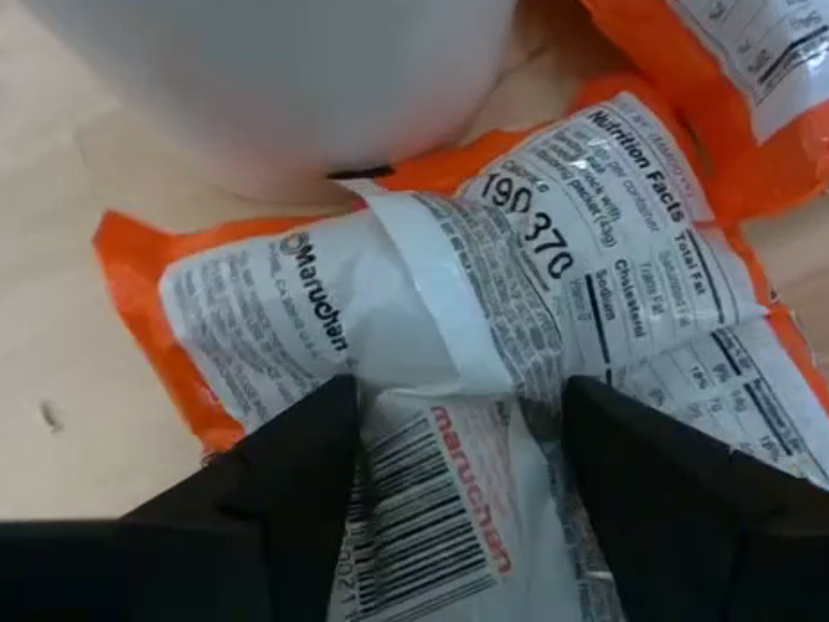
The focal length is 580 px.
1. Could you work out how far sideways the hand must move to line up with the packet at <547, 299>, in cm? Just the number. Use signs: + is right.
1.4
